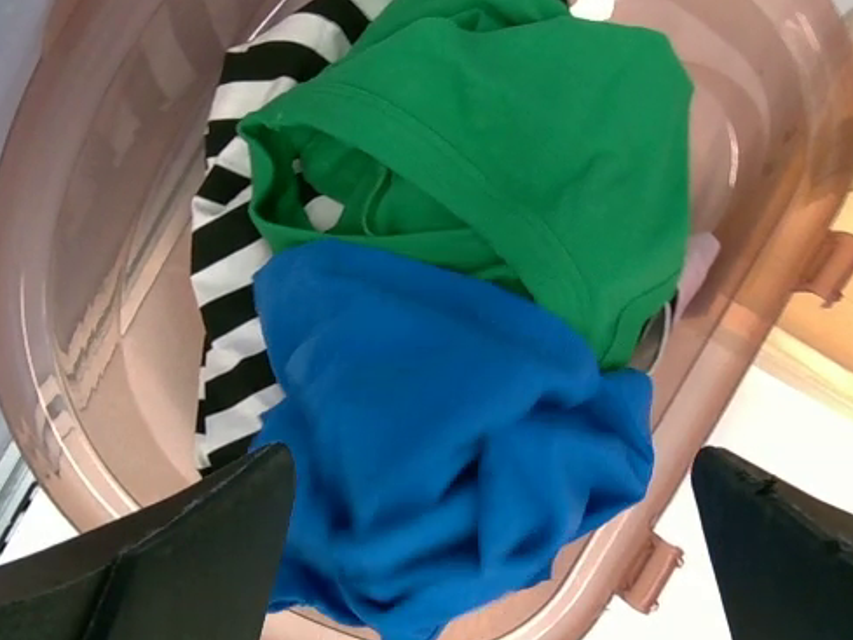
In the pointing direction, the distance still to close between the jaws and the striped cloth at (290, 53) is 272 mm.
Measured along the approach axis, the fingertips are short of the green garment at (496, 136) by 181 mm.
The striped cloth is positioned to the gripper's left.
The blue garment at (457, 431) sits 121 mm from the gripper's fingertips.
